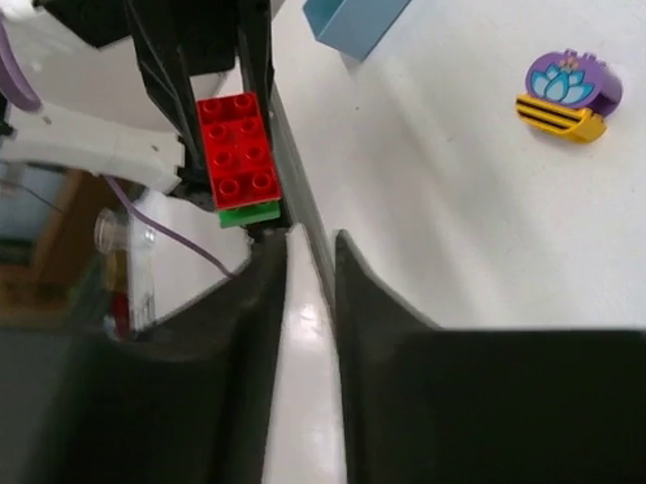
Hey, is the red lego near (x=237, y=150) more than 200mm away from the gripper's fingertips if you measure in a straight line?
Answer: no
Relative to the purple rounded lego near (x=569, y=78), is the gripper positioned on the left or the right in this image?
Answer: left
